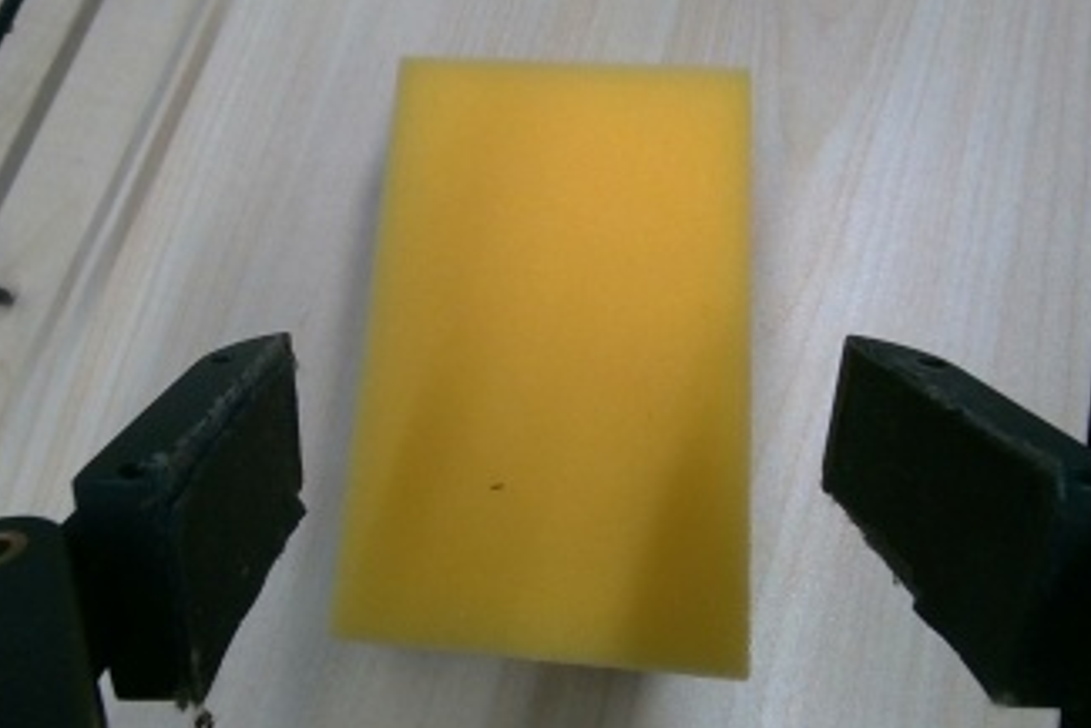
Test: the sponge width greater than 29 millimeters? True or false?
true
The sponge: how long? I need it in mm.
approximately 110 millimeters
